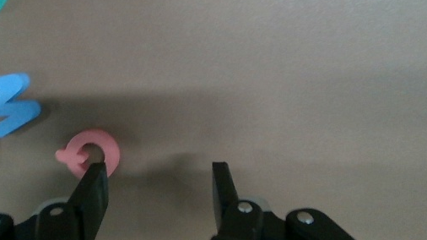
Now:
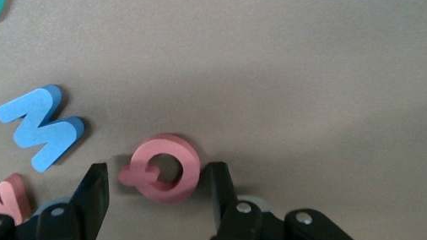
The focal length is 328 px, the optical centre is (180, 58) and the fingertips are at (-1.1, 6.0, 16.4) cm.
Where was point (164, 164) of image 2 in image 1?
[92, 151]
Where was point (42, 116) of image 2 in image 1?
[11, 95]
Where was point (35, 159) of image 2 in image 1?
out of view
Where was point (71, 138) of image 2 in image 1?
[28, 116]
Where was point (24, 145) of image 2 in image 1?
out of view
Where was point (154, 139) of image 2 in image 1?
[89, 131]
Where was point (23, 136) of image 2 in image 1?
out of view
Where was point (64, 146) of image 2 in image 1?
[22, 122]
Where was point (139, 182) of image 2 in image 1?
[70, 161]
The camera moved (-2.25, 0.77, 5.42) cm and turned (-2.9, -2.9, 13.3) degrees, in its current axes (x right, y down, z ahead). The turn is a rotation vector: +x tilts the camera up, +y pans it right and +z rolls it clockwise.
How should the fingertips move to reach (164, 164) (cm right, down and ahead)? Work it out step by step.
In image 1: (92, 151)
Lens distortion: small
Corrected for the turn = (92, 151) rotated by (2.9, 2.9, -13.3) degrees = (132, 148)
Shift in x = 132 - 164 = -32 px
Pixels from centre = 132 - 180 = -48 px
Depth = (focal length * move right - pixels from centre * move ahead) / shift = (328 * (-2.25) - (-48) * 5.42) / (-32) = (-738 - (-260.16)) / (-32) = -477.84 / (-32) = 14.9 cm
Right of the camera = (x - centre x) * depth / focal length = (164 - 180) * 14.9 / 328 = -0.7 cm
Down from the camera = (y - centre y) * depth / focal length = (164 - 58) * 14.9 / 328 = 4.8 cm
From the fingertips = (right, down, depth) - fingertips = (-0.7, 4.8, 14.9) - (-1.1, 6.0, 16.4) = (0.4, -1.2, -1.5) cm
If I closed now, would that point be between the fingertips? maybe
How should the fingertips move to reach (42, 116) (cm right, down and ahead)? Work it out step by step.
In image 1: (11, 95)
Lens distortion: small
Corrected for the turn = (11, 95) rotated by (2.9, 2.9, -13.3) degrees = (43, 113)
Shift in y = 113 - 116 = -3 px, too small to triangulate
Estimated depth ≈ 15.5 cm
Right of the camera = (x - centre x) * depth / focal length = (42 - 180) * 15.5 / 328 = -6.5 cm
Down from the camera = (y - centre y) * depth / focal length = (116 - 58) * 15.5 / 328 = 2.7 cm
From the fingertips = (right, down, depth) - fingertips = (-6.5, 2.7, 15.5) - (-1.1, 6.0, 16.4) = (-5.4, -3.3, -0.9) cm
If I closed now, would that point be between the fingertips? no
